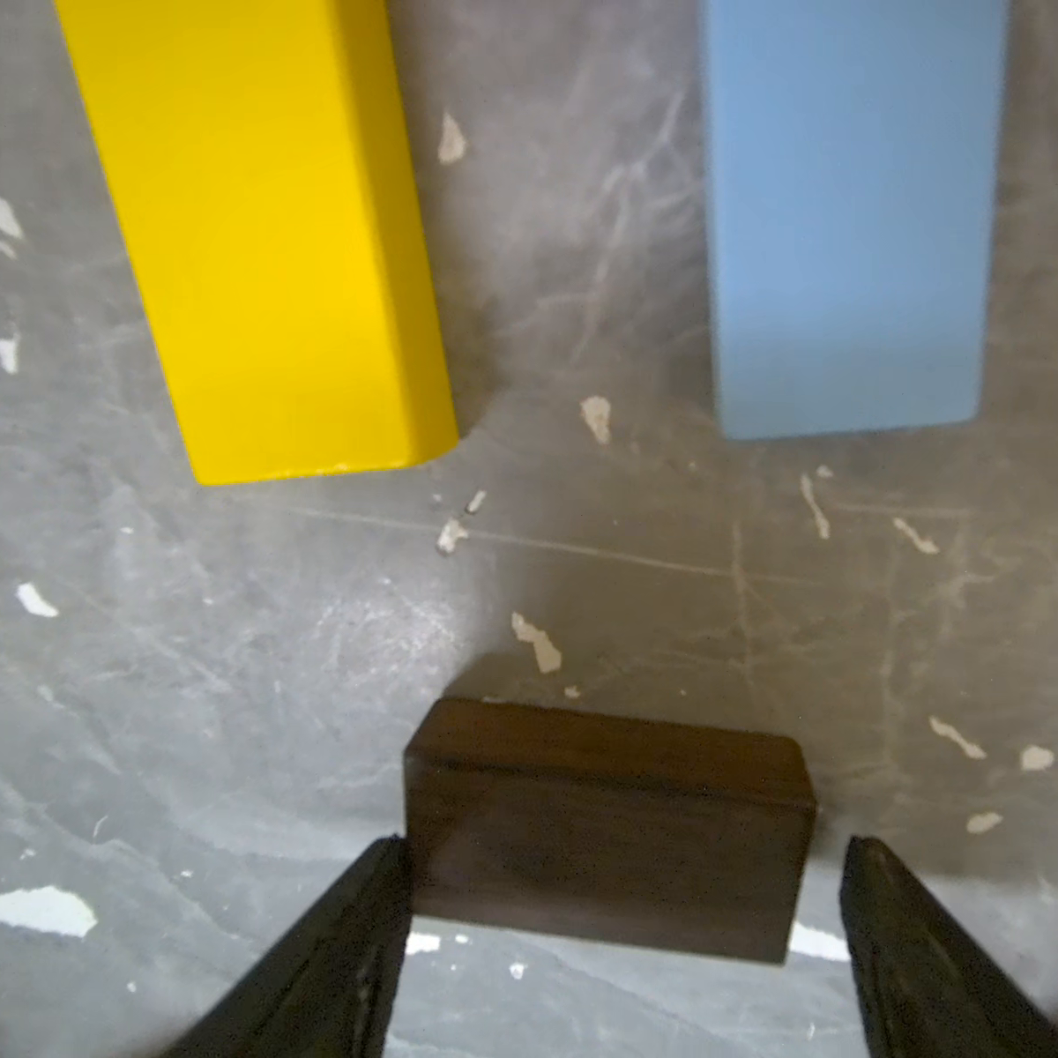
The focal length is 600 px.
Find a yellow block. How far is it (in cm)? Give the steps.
Position in the image: (241, 97)
Edge pixels: (128, 250), (416, 201)
Size in the image = √((416 − 128)² + (250 − 201)²) = 292 px
Physical size ≈ 3.3 cm
Depth = focal length × physical size ÷ size in the image = 600 × 3.3 ÷ 292 = 6.8 cm
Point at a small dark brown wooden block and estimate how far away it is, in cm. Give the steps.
Position in the image: (606, 828)
Edge pixels: (406, 803), (807, 853)
Size in the image = √((807 − 406)² + (853 − 803)²) = 404 px
Physical size ≈ 5.9 cm
Depth = focal length × physical size ÷ size in the image = 600 × 5.9 ÷ 404 = 8.8 cm
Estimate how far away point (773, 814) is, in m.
0.084
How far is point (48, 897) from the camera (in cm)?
12.0
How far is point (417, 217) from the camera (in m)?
0.075
